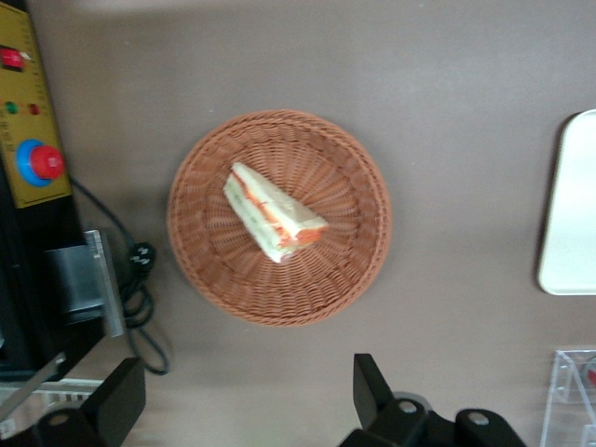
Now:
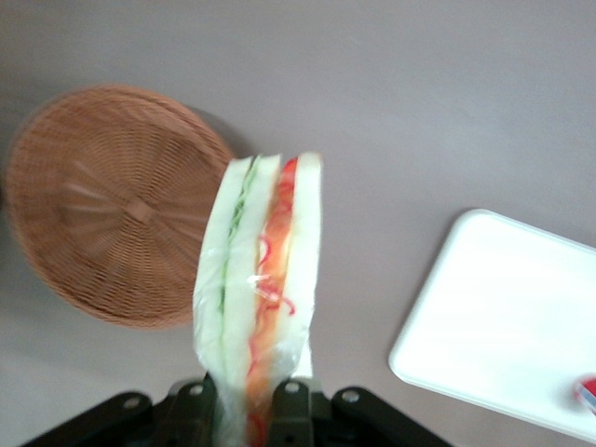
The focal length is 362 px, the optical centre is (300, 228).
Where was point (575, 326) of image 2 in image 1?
out of view
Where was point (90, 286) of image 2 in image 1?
[256, 300]
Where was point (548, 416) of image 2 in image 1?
out of view
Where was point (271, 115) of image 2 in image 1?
[368, 96]
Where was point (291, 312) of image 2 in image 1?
moved
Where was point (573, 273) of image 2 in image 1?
out of view
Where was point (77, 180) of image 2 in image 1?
[218, 212]
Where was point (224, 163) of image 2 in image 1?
[350, 148]
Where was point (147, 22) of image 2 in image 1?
[241, 56]
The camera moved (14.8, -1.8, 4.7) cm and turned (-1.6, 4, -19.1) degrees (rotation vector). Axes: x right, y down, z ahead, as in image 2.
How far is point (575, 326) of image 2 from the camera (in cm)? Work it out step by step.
In image 1: out of view, so can't triangulate
Depth by eye ≈ 48.9 cm
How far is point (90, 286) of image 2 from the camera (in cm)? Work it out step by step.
In image 1: (256, 300)
Lens distortion: small
With the camera's turn undone = (256, 300) rotated by (1.6, -4, 19.1) degrees = (211, 268)
Disparity in x = 211 − 90 = 121 px
Pixels from centre = 211 − 300 = -89 px
Depth = (focal length × move right − pixels from centre × move ahead) / disparity = (362 × 14.8 − (-89) × 4.7) / 121 = (5357.6 − (-418.3)) / 121 = 5775.9 / 121 = 47.7 cm
